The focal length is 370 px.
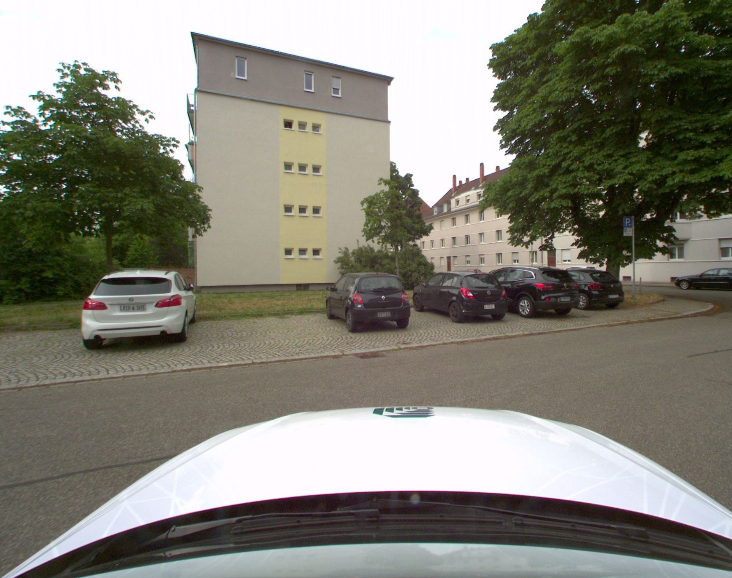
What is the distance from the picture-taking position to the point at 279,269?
24168 mm

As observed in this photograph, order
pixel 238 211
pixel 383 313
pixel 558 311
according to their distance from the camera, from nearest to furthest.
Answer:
pixel 383 313 < pixel 558 311 < pixel 238 211

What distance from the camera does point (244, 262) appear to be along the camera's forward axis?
925 inches

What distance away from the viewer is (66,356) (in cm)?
763

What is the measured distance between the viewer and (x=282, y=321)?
11.5 metres

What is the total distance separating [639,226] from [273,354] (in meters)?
16.7

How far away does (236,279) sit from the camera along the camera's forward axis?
23.4 meters

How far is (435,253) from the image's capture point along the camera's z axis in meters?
62.7

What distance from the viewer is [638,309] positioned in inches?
496

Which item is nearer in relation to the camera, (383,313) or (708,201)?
(383,313)

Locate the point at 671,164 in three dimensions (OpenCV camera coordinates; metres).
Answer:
(11.04, -4.42, 12.16)

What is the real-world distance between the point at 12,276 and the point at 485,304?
19.5m

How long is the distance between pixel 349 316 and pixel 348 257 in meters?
14.8

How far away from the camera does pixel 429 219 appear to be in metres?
62.9

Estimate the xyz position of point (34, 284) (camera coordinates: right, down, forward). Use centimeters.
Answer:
(-1431, -27, 1744)

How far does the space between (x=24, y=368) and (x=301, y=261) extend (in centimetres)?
1804

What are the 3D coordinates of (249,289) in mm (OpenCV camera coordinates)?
(-7167, -8, 23863)

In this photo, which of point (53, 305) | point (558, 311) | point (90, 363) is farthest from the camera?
point (53, 305)

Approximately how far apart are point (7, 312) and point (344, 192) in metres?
17.3

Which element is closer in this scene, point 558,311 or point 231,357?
point 231,357

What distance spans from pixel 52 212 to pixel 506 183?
1605 cm

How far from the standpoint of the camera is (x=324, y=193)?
2485cm

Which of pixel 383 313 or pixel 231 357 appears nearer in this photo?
pixel 231 357
